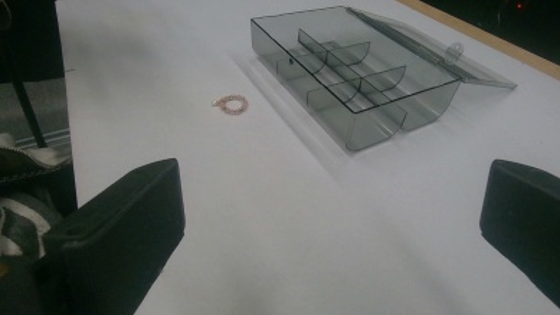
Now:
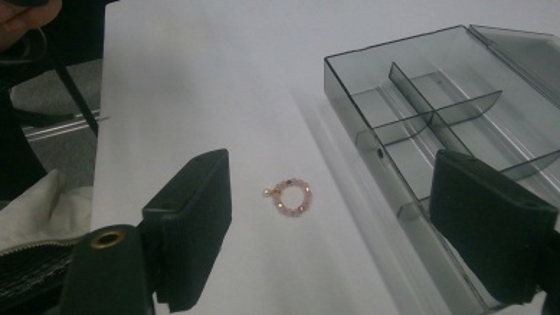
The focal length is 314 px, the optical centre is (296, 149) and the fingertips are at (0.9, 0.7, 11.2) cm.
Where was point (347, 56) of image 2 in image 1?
[268, 19]
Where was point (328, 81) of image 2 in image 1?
[255, 34]
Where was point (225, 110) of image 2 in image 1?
[178, 62]
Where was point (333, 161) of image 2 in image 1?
[261, 87]
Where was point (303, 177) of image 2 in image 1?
[240, 94]
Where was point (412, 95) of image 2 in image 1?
[314, 47]
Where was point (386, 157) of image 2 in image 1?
[295, 62]
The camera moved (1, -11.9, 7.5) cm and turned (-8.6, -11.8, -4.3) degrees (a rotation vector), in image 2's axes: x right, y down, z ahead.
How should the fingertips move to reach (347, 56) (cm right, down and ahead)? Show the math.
Same point in image 1: (268, 19)
Lens distortion: small
Without the rotation = (268, 19) rotated by (8.6, 11.8, 4.3) degrees = (346, -41)
Parallax in y = -41 - 56 = -97 px
Pixels from centre = -41 - 149 = -190 px
Depth = (focal length * move down - pixels from centre * move ahead) / parallax = (314 * (-11.9) - (-190) * 7.5) / (-97) = (-3736.6 - (-1425)) / (-97) = -2311.6 / (-97) = 23.8 cm
Right of the camera = (x - centre x) * depth / focal length = (347 - 296) * 23.8 / 314 = 3.9 cm
Down from the camera = (y - centre y) * depth / focal length = (56 - 149) * 23.8 / 314 = -7.0 cm
Offset = (right, down, depth) - fingertips = (3.9, -7.0, 23.8) - (0.9, 0.7, 11.2) = (3.0, -7.7, 12.6) cm
Between the fingers? no
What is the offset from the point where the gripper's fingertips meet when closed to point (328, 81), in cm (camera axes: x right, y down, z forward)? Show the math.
Same point in image 1: (255, 34)
Lens distortion: small
Without the rotation = (255, 34) rotated by (8.6, 11.8, 4.3) degrees = (331, -23)
Parallax in y = -23 - 81 = -104 px
Pixels from centre = -23 - 149 = -172 px
Depth = (focal length * move down - pixels from centre * move ahead) / parallax = (314 * (-11.9) - (-172) * 7.5) / (-104) = (-3736.6 - (-1290)) / (-104) = -2446.6 / (-104) = 23.5 cm
Right of the camera = (x - centre x) * depth / focal length = (328 - 296) * 23.5 / 314 = 2.4 cm
Down from the camera = (y - centre y) * depth / focal length = (81 - 149) * 23.5 / 314 = -5.1 cm
Offset = (right, down, depth) - fingertips = (2.4, -5.1, 23.5) - (0.9, 0.7, 11.2) = (1.5, -5.8, 12.3) cm
Between the fingers? no
